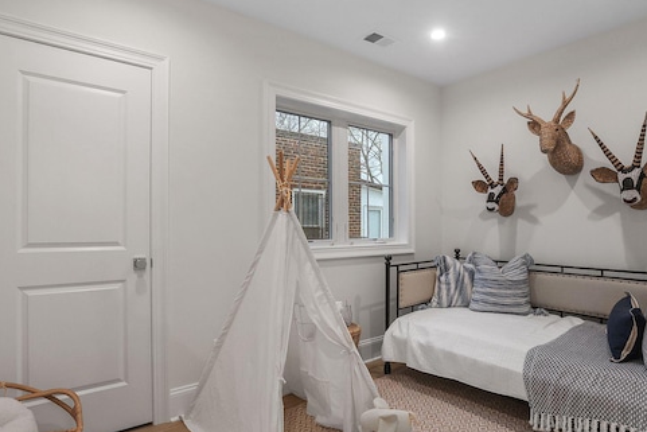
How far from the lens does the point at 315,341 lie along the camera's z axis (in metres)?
2.37

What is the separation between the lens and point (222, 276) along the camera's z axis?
269 centimetres

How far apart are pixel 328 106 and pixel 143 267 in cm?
177

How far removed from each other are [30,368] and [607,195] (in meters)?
3.69

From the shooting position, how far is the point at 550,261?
319 cm

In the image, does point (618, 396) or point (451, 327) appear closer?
point (618, 396)

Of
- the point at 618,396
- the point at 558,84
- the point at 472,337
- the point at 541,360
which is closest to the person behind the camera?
the point at 618,396

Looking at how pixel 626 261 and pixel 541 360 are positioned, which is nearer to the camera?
pixel 541 360

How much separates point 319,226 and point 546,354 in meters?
1.89

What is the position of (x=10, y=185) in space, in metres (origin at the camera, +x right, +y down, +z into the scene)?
(-1.51, -0.14, 2.12)

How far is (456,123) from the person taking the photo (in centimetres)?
394

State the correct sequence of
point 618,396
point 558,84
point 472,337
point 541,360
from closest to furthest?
1. point 618,396
2. point 541,360
3. point 472,337
4. point 558,84

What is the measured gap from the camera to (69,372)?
2.23 metres

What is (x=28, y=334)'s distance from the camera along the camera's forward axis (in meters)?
2.14

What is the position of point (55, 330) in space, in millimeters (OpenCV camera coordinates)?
(-1376, 595, 2212)

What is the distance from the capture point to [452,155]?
156 inches

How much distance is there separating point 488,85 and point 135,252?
316cm

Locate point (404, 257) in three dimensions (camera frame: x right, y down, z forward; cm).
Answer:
(74, 38, 372)

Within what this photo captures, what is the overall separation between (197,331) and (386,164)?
2224 mm

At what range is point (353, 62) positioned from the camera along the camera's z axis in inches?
135

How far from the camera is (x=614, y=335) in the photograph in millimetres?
2033

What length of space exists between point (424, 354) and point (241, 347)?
4.31 feet

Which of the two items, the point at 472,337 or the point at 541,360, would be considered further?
the point at 472,337
